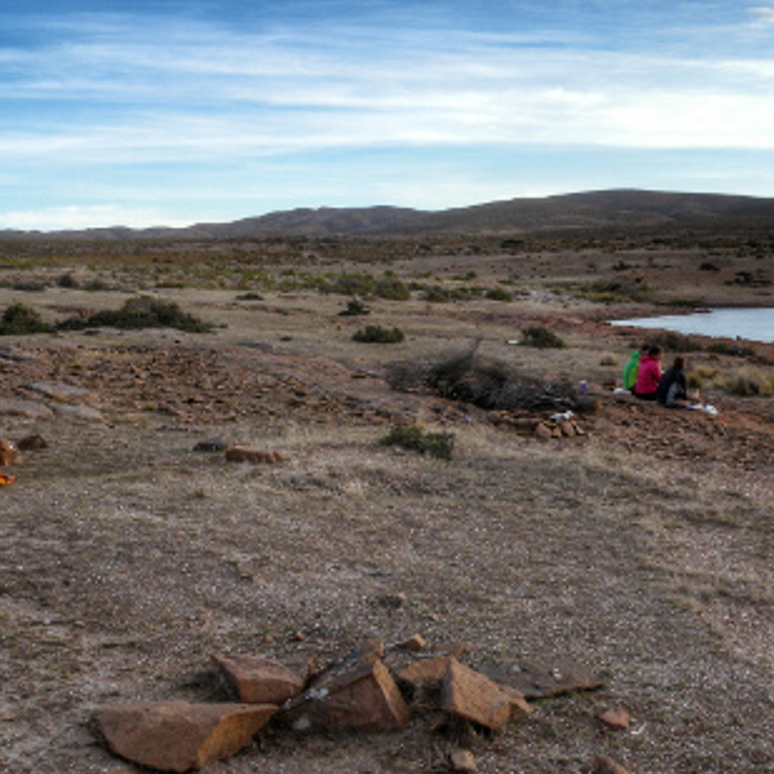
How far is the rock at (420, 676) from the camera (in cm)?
535.2
